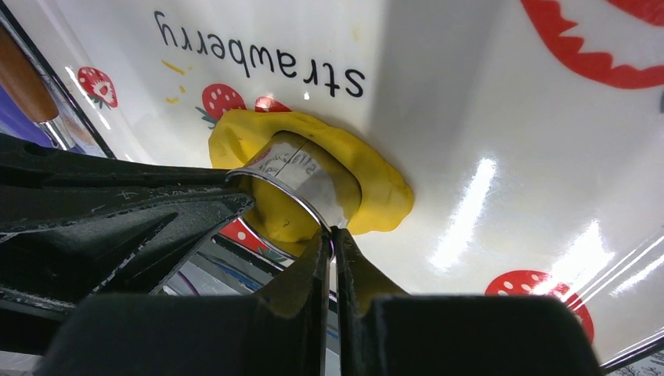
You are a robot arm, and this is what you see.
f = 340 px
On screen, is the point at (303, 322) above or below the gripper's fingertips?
In the picture, the point at (303, 322) is below the gripper's fingertips.
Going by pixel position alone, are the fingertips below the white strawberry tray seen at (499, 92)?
Yes.
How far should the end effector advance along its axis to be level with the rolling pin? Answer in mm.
Approximately 159 millimetres.
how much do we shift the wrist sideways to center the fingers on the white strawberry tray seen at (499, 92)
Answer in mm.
Roughly 49 millimetres right for the white strawberry tray.
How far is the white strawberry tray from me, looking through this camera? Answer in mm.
It's about 99 millimetres away.
